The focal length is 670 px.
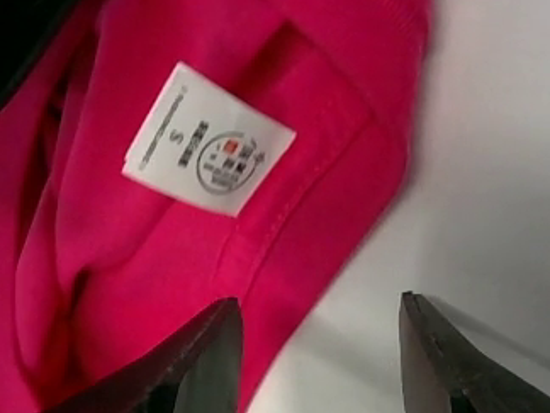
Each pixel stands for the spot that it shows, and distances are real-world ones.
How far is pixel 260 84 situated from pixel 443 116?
0.042 m

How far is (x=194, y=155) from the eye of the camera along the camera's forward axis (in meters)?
0.155

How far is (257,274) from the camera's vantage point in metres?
0.167

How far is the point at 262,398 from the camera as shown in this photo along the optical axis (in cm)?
18.3

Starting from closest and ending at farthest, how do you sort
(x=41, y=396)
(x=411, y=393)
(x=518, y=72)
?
1. (x=411, y=393)
2. (x=518, y=72)
3. (x=41, y=396)

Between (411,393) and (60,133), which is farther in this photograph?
(60,133)

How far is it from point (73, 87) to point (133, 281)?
5.5 cm

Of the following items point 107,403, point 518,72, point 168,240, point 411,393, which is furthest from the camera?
point 168,240

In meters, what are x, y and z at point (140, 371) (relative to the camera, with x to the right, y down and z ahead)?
(-0.020, 0.025, 0.103)

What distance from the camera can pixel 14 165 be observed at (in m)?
0.202

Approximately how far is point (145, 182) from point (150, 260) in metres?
0.032

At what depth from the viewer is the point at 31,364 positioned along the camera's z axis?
197 millimetres

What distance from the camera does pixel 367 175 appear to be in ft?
0.491

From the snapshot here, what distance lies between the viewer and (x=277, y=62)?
0.498 ft

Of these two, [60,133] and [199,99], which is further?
[60,133]

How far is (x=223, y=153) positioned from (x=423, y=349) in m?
0.070

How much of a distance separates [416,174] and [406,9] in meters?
0.035

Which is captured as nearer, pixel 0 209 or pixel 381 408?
pixel 381 408

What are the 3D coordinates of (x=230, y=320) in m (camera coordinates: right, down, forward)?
(-0.009, 0.022, 0.133)

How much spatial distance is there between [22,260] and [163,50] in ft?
0.254

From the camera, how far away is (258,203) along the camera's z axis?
0.535 ft

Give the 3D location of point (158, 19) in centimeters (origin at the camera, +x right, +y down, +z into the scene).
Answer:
(-2.6, -4.3, 15.8)

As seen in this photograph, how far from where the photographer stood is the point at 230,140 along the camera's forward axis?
0.154 m
